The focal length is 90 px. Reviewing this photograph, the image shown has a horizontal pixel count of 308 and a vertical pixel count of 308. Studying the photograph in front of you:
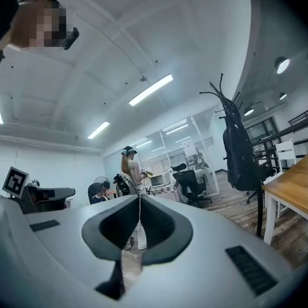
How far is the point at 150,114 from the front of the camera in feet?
10.389

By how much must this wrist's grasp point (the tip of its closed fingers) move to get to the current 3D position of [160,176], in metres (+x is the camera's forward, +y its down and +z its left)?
(1.903, 0.439, -0.166)

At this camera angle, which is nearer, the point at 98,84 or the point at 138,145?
the point at 98,84

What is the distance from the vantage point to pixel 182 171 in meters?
1.949

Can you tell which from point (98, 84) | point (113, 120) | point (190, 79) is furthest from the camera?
point (113, 120)

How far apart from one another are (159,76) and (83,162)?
450.9 cm

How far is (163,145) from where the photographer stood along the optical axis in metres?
2.916

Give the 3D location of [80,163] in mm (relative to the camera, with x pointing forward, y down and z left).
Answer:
(3267, 445, 3255)

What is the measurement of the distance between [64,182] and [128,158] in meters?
3.379

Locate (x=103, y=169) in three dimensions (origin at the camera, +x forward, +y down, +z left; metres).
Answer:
(4.096, 0.790, 2.494)

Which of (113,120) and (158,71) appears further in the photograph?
(113,120)

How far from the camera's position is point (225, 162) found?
2.637m

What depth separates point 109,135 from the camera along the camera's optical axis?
13.202 feet

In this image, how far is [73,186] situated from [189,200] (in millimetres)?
4144

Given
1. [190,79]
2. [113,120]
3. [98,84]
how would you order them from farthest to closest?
[113,120], [190,79], [98,84]

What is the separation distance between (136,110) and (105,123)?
4.708ft

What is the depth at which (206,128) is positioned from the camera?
8.339ft

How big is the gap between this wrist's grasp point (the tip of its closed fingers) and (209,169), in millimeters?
2734

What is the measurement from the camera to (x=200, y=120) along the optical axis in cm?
256.9

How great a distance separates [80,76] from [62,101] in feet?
3.566

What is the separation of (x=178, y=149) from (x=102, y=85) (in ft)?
9.699

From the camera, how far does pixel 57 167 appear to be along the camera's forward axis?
2.416 m

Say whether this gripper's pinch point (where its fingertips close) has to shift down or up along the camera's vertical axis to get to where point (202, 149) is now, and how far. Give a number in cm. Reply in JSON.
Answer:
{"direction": "up", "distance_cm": 17.0}

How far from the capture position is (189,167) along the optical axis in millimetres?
2536

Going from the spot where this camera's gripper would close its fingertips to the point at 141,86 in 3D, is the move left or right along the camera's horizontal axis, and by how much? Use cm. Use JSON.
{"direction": "left", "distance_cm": 33.1}

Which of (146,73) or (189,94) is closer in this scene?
(146,73)

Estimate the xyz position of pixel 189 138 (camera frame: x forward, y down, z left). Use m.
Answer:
(2.615, -0.444, -1.040)
